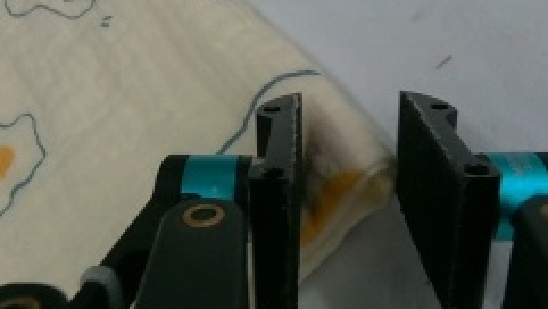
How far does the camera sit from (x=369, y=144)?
94mm

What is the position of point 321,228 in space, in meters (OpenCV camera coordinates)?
(0.010, 0.016, 0.107)

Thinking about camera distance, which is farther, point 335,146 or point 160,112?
point 160,112

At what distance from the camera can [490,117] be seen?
0.107 m

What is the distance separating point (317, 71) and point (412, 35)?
0.026m

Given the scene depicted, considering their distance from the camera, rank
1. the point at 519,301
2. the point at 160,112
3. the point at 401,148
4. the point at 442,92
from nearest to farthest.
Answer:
the point at 519,301 → the point at 401,148 → the point at 442,92 → the point at 160,112

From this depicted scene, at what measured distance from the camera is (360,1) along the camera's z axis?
0.419ft

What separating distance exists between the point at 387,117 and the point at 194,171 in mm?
52

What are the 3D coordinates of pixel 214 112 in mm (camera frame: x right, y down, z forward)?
(-14, -10, 120)

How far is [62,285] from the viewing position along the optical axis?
11.9 centimetres

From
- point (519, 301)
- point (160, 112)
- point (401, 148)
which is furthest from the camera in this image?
point (160, 112)

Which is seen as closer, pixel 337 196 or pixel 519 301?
pixel 519 301

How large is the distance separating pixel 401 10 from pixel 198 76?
0.056 m

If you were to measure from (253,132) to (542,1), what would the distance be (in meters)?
0.075

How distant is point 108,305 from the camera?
6.6 cm

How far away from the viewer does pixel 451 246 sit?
0.073 meters

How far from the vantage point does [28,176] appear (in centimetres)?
14.4

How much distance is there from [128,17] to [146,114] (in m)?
0.035

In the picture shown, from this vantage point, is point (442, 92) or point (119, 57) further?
point (119, 57)

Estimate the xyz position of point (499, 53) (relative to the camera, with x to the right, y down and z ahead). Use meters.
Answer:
(0.052, -0.024, 0.111)

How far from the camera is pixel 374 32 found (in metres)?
0.123

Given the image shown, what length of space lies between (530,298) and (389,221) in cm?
4.7

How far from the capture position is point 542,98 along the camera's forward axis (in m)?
0.104
